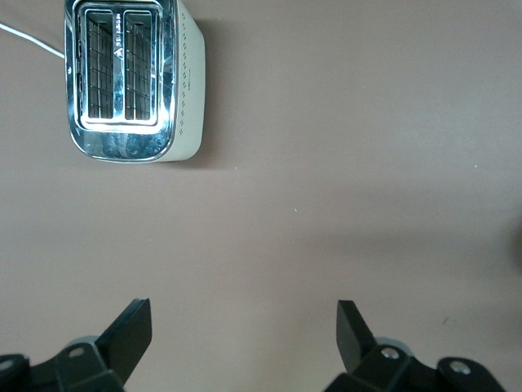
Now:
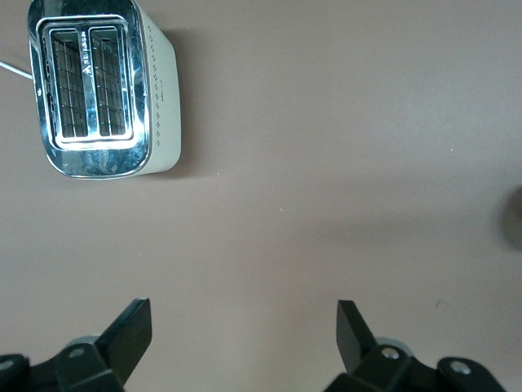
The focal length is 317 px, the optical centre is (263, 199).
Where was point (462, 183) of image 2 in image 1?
[483, 201]
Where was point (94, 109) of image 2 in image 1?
[121, 92]
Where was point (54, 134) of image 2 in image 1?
[79, 113]
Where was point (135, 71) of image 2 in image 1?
[166, 58]
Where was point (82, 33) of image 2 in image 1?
[117, 15]
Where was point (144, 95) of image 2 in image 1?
[172, 82]
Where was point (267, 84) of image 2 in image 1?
[293, 82]
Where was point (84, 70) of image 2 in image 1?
[115, 52]
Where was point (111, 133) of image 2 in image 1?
[135, 117]
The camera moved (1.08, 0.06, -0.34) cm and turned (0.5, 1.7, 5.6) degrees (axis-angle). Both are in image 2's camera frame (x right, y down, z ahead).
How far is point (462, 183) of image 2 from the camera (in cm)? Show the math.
In image 1: (483, 201)
Lens distortion: small
Without the rotation = (483, 201) rotated by (-0.5, -1.7, -5.6) degrees = (469, 183)
Parallax in x = 469 - 462 = 7 px, too small to triangulate
Depth by eye ~ 60.6 cm
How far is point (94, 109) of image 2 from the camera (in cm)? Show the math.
In image 1: (121, 92)
Lens distortion: small
Without the rotation = (121, 92) rotated by (-0.5, -1.7, -5.6) degrees = (100, 109)
Parallax in x = 100 - 94 = 6 px, too small to triangulate
Depth by eye ~ 42.9 cm
